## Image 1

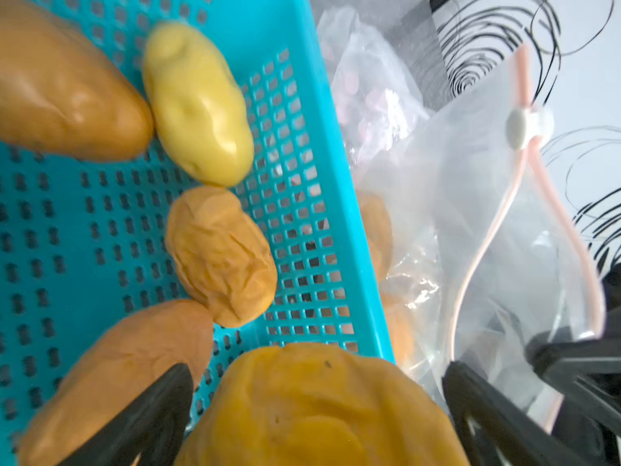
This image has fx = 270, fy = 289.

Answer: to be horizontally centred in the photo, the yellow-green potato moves right.
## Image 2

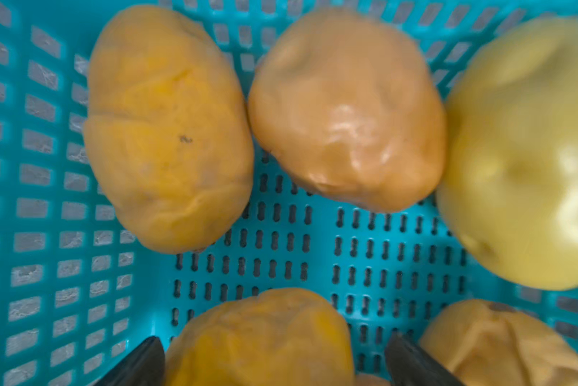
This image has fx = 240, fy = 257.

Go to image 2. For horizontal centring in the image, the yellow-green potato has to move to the left.
